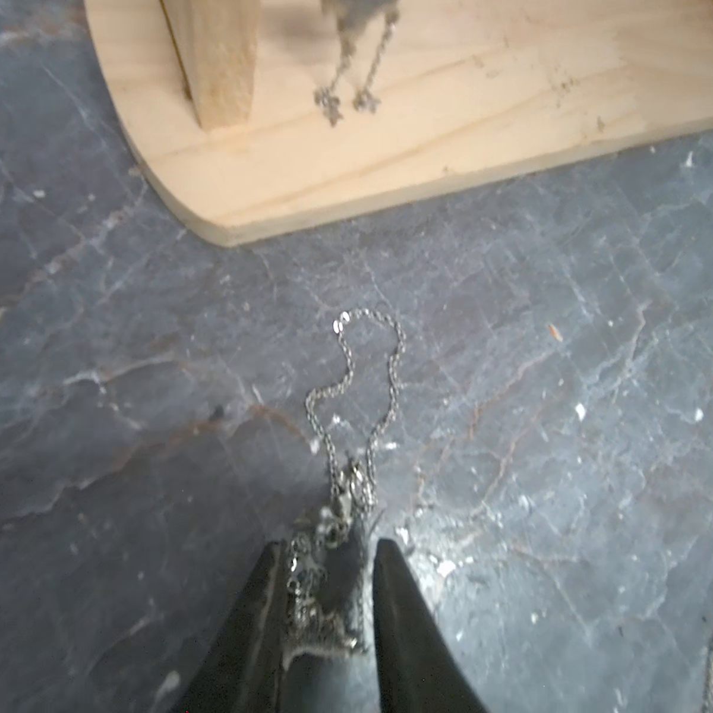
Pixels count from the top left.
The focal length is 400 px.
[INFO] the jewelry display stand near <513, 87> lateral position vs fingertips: 2 inches right
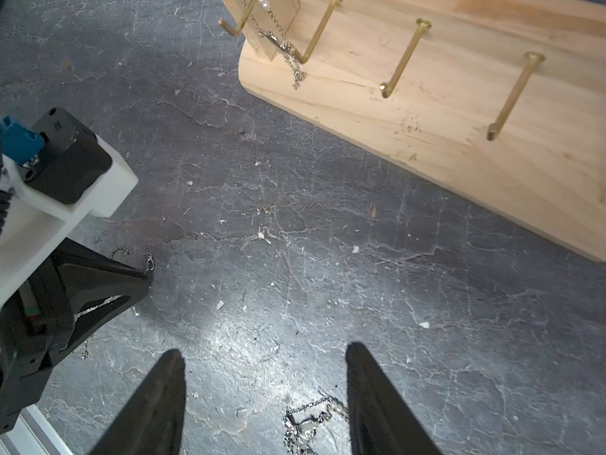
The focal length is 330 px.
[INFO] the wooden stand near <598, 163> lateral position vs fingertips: 7 inches right
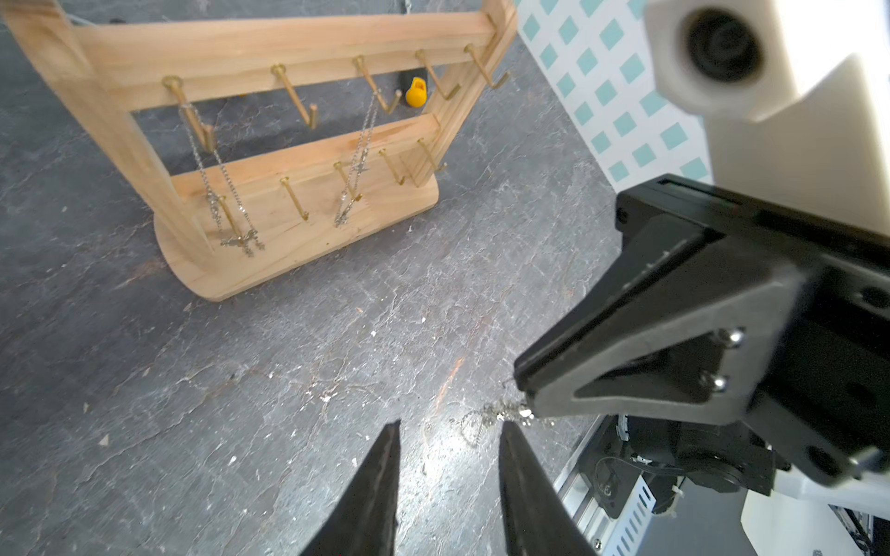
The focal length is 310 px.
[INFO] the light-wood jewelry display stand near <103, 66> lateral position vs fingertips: 4 inches left
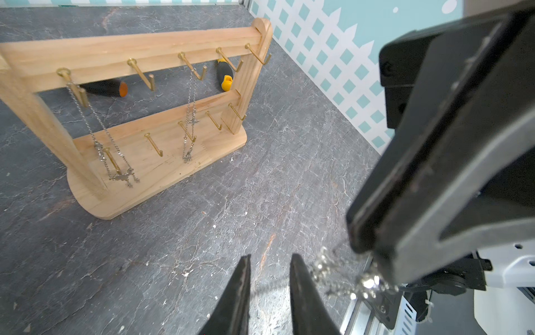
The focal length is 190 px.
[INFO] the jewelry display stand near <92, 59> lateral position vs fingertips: 5 inches left
